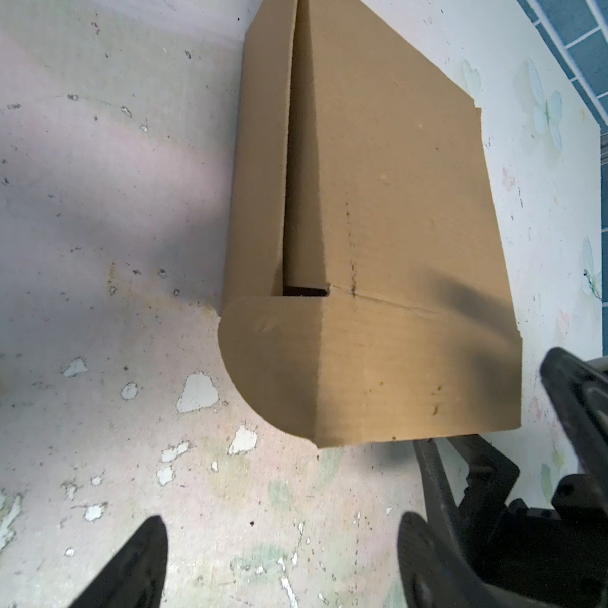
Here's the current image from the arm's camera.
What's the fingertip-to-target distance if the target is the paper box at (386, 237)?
0.115 metres
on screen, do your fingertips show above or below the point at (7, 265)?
below
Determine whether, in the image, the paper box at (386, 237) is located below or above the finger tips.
above
